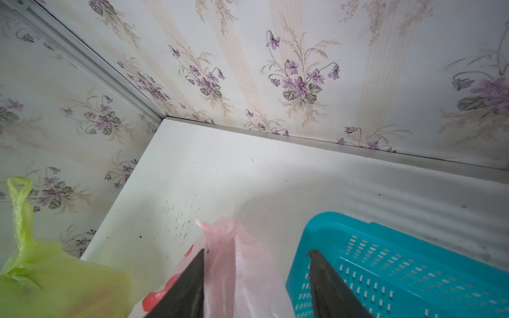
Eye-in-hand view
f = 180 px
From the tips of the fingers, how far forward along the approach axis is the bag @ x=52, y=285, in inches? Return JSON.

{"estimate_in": 4.1}

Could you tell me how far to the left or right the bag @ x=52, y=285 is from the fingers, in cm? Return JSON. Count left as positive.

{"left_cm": 32.7}

